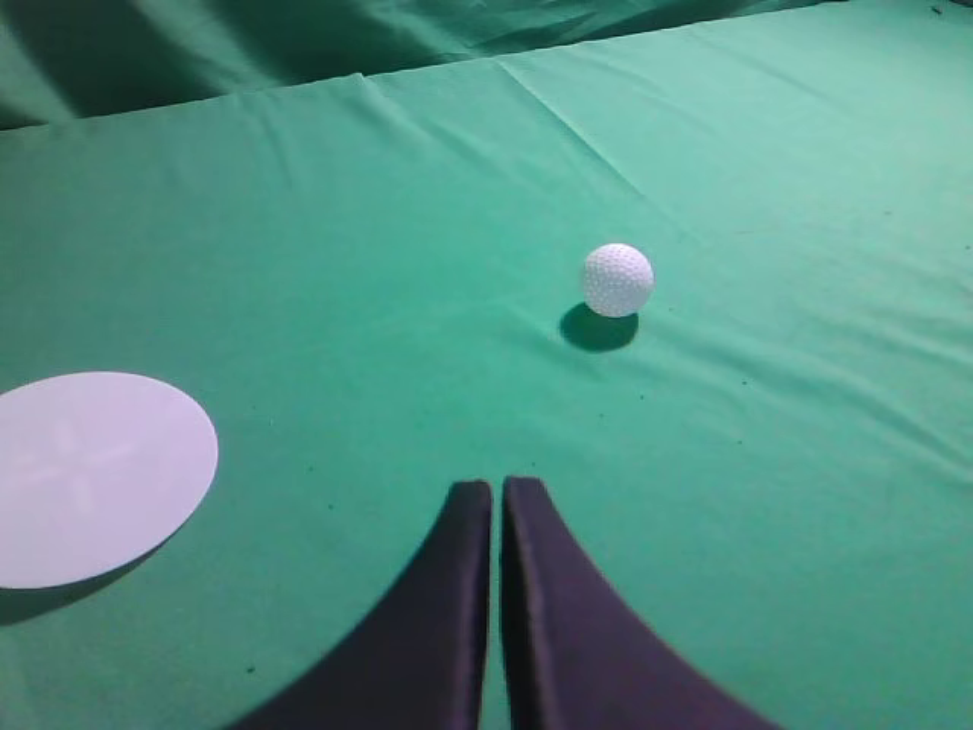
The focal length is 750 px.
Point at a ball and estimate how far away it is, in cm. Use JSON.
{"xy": [619, 277], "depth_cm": 39.4}
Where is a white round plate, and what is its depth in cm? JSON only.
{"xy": [110, 455], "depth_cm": 33.9}
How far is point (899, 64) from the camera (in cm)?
70.4
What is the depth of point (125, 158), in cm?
57.4
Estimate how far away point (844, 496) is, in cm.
32.5
